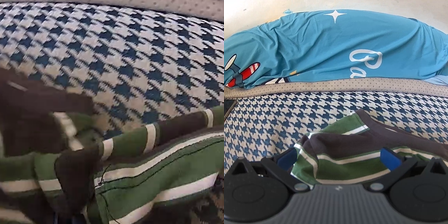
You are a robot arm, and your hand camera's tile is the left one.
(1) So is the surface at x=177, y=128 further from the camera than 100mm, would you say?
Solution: yes
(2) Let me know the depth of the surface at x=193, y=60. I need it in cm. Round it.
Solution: ~26cm
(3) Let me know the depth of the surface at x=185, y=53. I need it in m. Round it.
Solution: ~0.26m
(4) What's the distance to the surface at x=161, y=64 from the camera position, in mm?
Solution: ~253mm
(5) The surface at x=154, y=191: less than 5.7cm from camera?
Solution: no
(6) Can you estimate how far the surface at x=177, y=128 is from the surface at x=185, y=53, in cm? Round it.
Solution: ~11cm
